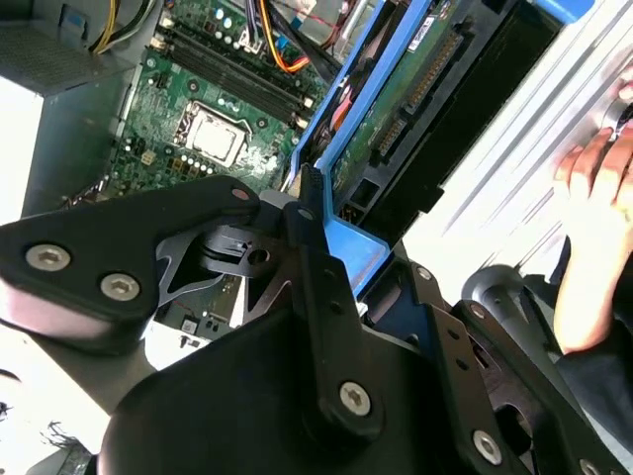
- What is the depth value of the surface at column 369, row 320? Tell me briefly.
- Approximately 13.5 cm.
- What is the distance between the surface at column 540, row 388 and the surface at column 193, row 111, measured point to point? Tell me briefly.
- approx 38.1 cm
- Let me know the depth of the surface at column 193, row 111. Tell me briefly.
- Around 39.2 cm.
